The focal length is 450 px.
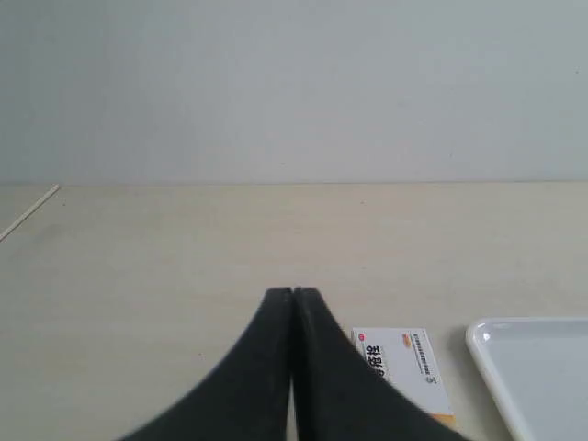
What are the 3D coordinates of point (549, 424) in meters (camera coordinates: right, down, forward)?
(0.187, 0.162, 0.330)

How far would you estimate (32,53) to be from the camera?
661 millimetres

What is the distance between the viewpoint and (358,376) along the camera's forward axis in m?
0.076

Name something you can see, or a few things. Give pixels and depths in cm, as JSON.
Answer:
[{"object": "medicine box", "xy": [403, 363], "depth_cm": 39.1}]

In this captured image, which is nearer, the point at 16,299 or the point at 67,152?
the point at 16,299

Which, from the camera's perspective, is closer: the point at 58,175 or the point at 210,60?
the point at 210,60

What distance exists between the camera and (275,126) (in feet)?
2.290

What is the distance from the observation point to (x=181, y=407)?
0.066m

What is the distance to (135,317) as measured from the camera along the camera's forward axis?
0.463 meters

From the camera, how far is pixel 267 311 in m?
0.099

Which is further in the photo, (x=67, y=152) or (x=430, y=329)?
(x=67, y=152)

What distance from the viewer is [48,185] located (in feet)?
2.519

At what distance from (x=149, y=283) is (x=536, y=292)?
1.358 ft

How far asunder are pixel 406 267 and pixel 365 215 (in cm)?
13.3

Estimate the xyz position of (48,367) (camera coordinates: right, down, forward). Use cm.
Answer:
(-21.8, 14.9, 40.8)

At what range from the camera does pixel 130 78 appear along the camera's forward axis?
67.2 cm

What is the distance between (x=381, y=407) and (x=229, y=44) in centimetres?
63.5

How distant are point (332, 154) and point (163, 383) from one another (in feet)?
1.433
